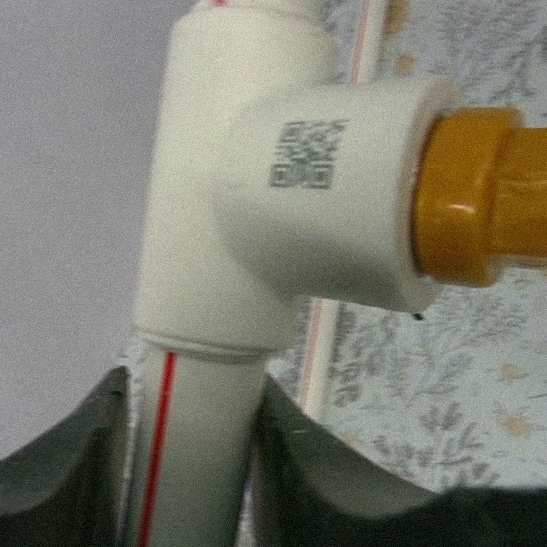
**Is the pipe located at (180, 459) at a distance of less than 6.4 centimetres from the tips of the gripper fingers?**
Yes.

